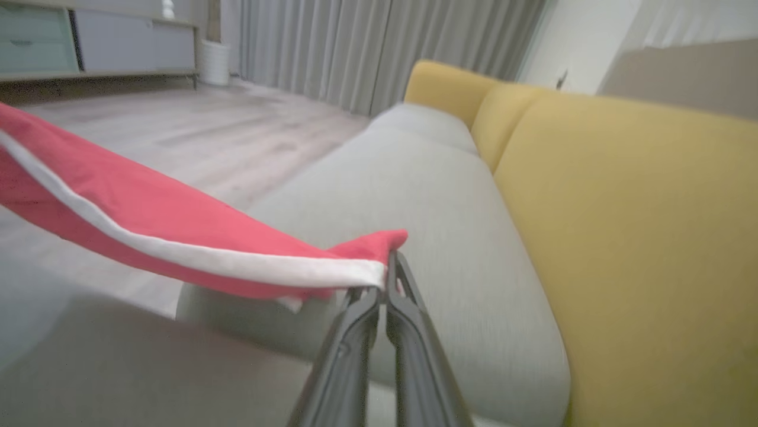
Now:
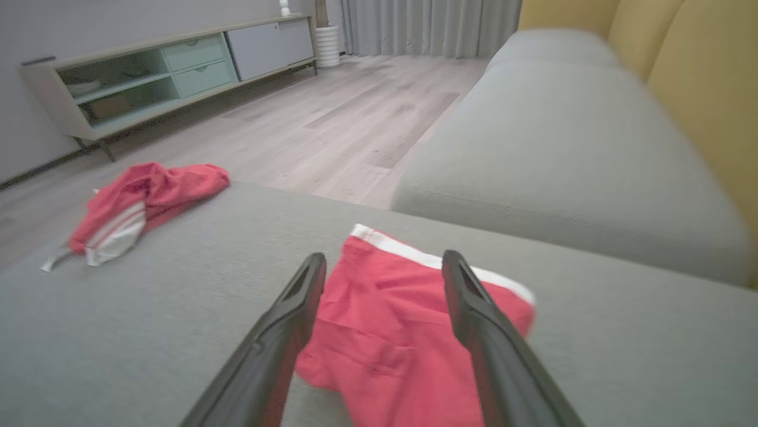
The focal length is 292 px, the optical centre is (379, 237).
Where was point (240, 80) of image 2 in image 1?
[83, 71]
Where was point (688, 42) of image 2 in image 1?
[527, 146]
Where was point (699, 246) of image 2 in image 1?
[523, 376]
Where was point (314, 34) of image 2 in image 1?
[201, 46]
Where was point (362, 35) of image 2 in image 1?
[259, 63]
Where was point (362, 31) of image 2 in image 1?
[260, 60]
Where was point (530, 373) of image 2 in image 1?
on the gripper
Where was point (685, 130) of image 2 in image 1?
[520, 224]
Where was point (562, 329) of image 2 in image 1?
out of view
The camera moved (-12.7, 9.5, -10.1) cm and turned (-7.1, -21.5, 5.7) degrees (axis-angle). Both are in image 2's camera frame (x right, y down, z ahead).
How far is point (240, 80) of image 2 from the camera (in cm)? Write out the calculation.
In image 1: (83, 71)
Lens distortion: too large to triangulate
Depth ≈ 212.1 cm
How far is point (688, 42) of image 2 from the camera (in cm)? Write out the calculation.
In image 1: (527, 146)
Lens distortion: too large to triangulate
Depth ≈ 80.3 cm
